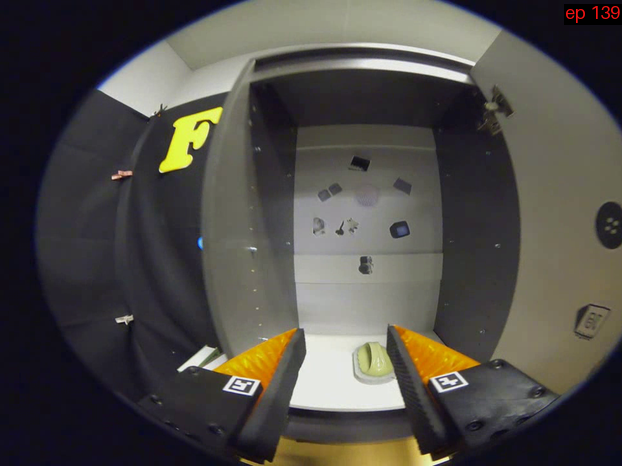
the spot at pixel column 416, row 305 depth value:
43 cm
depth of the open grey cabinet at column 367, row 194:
47 cm
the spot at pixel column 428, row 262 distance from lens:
43 cm
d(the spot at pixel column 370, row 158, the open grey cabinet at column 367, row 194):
11 cm
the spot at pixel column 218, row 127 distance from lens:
20 cm
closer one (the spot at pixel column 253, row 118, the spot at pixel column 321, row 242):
the spot at pixel column 253, row 118
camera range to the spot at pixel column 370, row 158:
47 cm
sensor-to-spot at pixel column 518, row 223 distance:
17 cm
